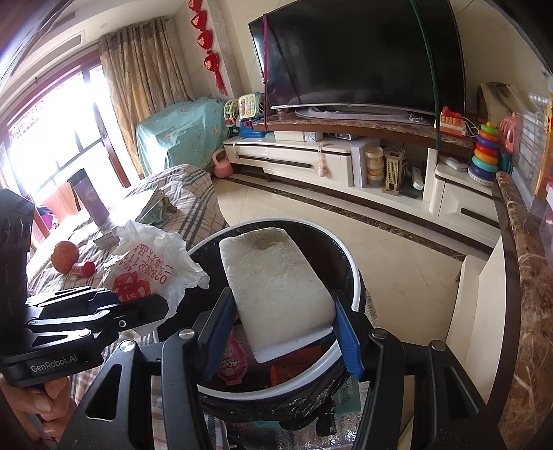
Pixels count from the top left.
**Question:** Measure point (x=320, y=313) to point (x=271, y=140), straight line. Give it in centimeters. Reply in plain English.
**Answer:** From point (x=320, y=313) to point (x=271, y=140) it is 136.4 cm.

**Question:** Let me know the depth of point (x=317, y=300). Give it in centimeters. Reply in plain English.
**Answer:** In camera coordinates, point (x=317, y=300) has a depth of 10.4 cm.

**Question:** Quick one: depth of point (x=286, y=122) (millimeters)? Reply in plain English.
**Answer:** Point (x=286, y=122) lies at roughly 1102 mm from the camera.

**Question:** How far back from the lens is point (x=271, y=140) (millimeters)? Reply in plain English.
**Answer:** The depth of point (x=271, y=140) is 1286 mm.

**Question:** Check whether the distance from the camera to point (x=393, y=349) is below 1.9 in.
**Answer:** No

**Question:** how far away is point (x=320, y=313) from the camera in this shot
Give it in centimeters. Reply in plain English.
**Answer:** Seen from the camera, point (x=320, y=313) lies at a depth of 9.9 cm.

